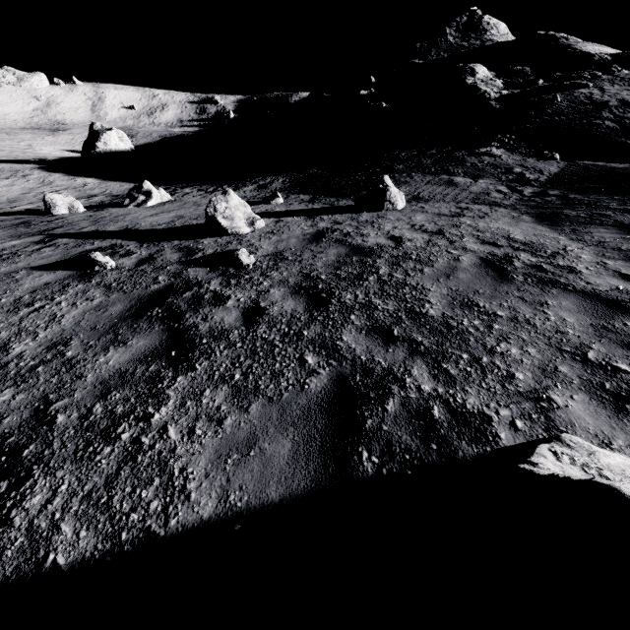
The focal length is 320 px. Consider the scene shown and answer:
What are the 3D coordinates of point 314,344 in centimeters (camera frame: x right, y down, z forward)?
(-1, 37, 404)

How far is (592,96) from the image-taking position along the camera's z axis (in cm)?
2164

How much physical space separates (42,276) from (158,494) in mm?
6557

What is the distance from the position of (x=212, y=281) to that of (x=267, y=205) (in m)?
7.97

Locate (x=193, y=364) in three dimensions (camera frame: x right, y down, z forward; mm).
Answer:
(-1502, 614, 3893)

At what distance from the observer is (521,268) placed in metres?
5.38

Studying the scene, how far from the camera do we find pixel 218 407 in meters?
3.28

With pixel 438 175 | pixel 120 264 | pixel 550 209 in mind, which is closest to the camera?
pixel 120 264

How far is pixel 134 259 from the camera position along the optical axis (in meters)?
7.46

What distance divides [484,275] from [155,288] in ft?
19.1

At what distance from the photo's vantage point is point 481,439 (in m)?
2.68

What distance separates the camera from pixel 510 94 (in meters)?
25.4

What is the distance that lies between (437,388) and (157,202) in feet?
54.5

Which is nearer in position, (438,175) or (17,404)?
(17,404)

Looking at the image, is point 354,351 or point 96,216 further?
point 96,216

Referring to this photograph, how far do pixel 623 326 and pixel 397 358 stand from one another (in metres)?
2.79

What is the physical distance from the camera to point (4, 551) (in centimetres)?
226

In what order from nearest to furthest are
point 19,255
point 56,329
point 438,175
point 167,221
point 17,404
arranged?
point 17,404 < point 56,329 < point 19,255 < point 167,221 < point 438,175

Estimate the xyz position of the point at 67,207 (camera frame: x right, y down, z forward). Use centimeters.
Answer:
(-1077, -469, 1370)

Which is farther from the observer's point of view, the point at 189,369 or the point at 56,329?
the point at 56,329

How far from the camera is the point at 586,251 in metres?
5.97

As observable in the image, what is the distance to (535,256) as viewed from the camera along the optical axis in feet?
19.2

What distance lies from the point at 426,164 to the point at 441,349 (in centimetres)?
1567
